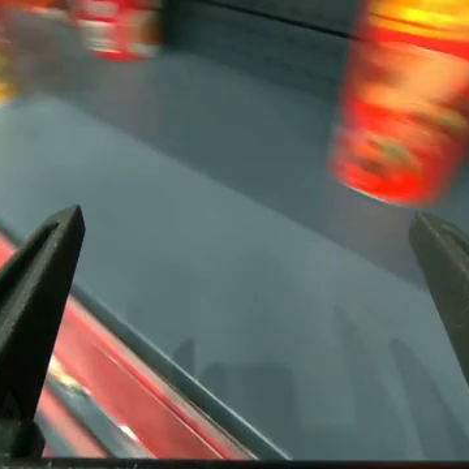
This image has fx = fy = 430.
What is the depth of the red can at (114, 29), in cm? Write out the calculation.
True size ~ 8.4 cm
Edge pixels: (81, 29), (159, 29)
Size in the image = 159 - 81 = 78 px
Depth = focal length * true size / size in the image = 430 * 8.4 / 78 = 46.3 cm
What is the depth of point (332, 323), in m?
0.240
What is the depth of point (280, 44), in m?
0.421
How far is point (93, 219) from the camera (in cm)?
29.6
